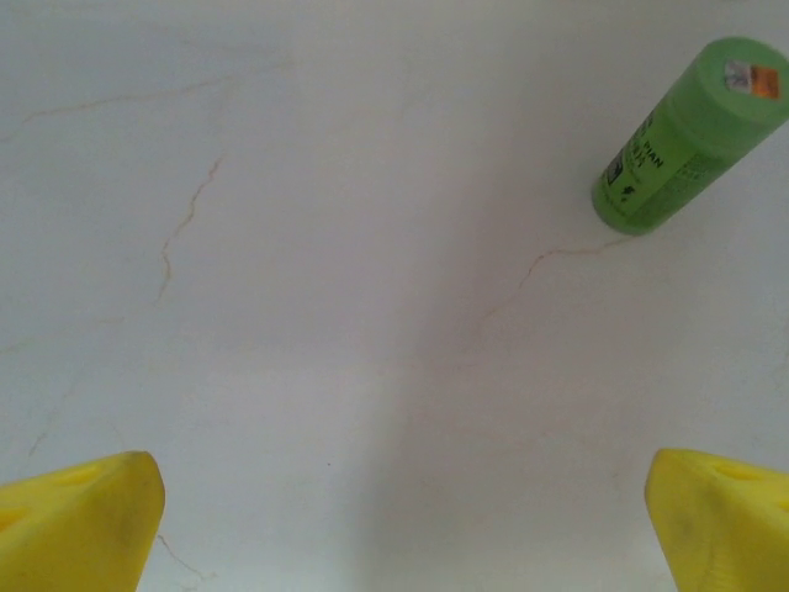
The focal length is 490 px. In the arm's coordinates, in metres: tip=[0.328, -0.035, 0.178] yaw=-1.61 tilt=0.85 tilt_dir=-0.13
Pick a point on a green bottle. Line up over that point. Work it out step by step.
Green bottle: at (727, 104)
Where the gripper would land: (374, 491)
Gap right in the image ~ 0.149 m
Gap up in the image ~ 0.152 m
Image right, in the arm's axes = (cos(yaw), sin(yaw)) = (cos(-1.61), sin(-1.61)) = (-0.039, -0.999)
Image up, in the arm's axes = (-sin(yaw), cos(yaw)) = (0.999, -0.039)
Move = gap right * image right + gap up * image up = 0.149 * (-0.039, -0.999) + 0.152 * (0.999, -0.039) = (0.146, -0.155) m
Target = tip + move = (0.328, -0.035) + (0.146, -0.155) = (0.474, -0.190) m
Distance to move = sqrt(0.146**2 + (-0.155)**2) = 0.213 m
Lined up before the move (within 0.02 m)? 0.213 >= 0.02, so no
